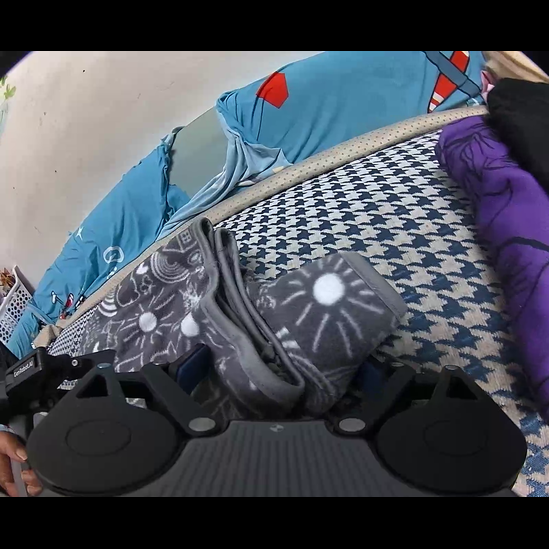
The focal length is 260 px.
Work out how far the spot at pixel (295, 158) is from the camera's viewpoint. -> 361 millimeters
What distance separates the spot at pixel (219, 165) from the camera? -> 382 millimeters
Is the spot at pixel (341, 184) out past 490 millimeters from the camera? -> No
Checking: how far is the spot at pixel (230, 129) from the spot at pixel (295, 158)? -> 113 millimeters
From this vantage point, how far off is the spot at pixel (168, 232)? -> 442 millimeters
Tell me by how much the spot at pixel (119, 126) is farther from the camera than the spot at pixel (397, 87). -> 126 millimeters
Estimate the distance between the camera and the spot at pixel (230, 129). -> 340 millimeters
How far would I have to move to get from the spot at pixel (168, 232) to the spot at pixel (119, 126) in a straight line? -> 286 millimeters
